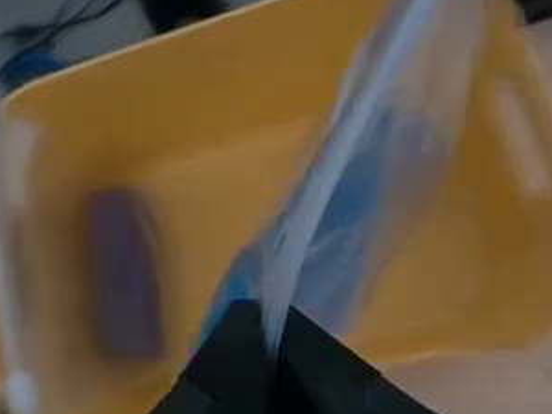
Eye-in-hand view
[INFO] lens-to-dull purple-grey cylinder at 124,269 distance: 39.0cm
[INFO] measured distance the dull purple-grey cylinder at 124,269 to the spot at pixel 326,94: 17.7cm
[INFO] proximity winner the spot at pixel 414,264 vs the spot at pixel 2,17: the spot at pixel 414,264
